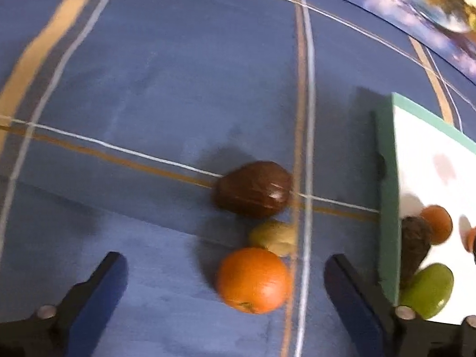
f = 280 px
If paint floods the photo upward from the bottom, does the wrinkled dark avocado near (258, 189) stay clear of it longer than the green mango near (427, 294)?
yes
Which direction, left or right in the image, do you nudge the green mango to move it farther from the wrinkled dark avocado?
right
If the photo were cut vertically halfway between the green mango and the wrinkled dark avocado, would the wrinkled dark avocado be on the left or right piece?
left
